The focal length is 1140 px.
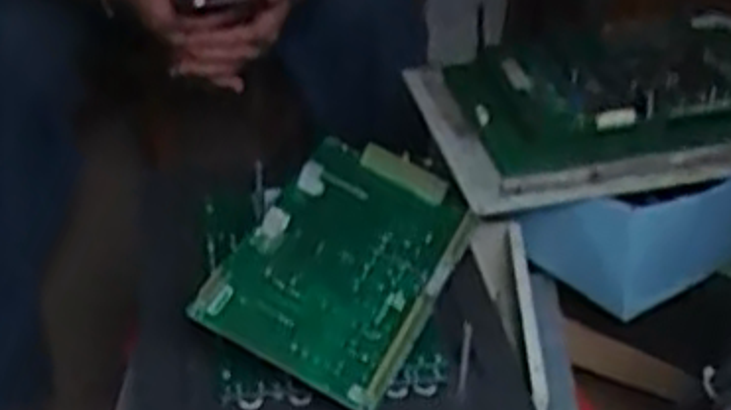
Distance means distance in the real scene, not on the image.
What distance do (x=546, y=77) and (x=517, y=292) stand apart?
177 mm

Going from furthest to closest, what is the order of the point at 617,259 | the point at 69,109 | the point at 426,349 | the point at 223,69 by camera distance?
1. the point at 69,109
2. the point at 223,69
3. the point at 617,259
4. the point at 426,349

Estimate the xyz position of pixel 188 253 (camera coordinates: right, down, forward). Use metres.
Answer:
(-0.118, 0.032, 0.758)

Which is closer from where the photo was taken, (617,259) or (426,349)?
(426,349)

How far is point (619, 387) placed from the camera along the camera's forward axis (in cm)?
86.9

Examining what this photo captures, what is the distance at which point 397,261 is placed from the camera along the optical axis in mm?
695

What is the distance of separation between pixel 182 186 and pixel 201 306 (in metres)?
0.234

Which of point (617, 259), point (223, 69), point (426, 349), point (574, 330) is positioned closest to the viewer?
point (426, 349)

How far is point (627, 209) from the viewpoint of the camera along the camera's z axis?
0.773m

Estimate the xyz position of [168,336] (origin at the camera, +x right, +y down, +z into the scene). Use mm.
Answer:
(-122, 81, 704)

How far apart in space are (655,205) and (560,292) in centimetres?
11.3

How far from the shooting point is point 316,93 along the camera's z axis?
116.1 centimetres

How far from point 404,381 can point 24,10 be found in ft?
2.169

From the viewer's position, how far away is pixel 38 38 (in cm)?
114.6

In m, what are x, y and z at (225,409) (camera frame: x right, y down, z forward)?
(-0.079, 0.115, 0.646)

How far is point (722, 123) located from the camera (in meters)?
0.810

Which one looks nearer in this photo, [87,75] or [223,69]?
[223,69]

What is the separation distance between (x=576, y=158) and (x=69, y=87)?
598mm

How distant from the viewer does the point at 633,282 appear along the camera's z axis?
811 millimetres

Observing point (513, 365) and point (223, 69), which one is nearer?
point (513, 365)

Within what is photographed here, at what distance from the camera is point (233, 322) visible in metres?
0.631

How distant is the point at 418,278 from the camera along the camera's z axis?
688 mm

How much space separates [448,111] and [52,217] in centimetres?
56.5
